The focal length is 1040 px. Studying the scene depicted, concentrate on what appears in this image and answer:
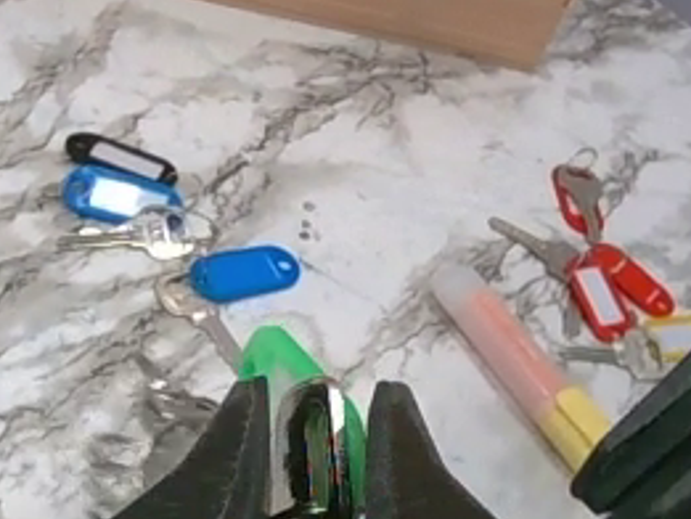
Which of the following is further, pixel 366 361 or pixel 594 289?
pixel 594 289

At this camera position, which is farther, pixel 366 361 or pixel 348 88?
pixel 348 88

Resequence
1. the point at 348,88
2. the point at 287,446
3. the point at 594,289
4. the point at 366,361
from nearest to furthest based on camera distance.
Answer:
the point at 287,446
the point at 366,361
the point at 594,289
the point at 348,88

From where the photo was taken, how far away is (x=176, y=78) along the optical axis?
0.494 metres

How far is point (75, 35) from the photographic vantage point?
1.616ft

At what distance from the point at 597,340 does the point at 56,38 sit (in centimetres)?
28.4

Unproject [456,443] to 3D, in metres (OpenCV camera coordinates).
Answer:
(0.043, 0.071, 0.400)

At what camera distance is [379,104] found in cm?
53.1

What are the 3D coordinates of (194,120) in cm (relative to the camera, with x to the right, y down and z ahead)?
(-6.9, -6.3, 47.7)

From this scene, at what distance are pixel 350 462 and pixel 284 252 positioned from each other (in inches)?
11.98

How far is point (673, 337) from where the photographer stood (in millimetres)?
475

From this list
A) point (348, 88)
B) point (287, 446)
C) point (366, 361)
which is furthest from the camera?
point (348, 88)

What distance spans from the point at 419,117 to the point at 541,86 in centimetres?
9.8

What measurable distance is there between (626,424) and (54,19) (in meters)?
0.398

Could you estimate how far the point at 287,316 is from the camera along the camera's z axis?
416 millimetres

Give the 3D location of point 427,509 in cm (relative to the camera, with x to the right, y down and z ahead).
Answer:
(0.8, 2.3, 9.6)

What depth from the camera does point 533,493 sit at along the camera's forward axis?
0.395 metres

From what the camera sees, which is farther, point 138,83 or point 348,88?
point 348,88

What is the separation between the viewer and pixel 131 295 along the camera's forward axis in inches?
15.72

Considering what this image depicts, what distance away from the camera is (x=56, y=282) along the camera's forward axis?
1.288 ft

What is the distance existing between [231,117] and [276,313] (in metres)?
0.116

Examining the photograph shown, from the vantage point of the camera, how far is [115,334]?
385 millimetres
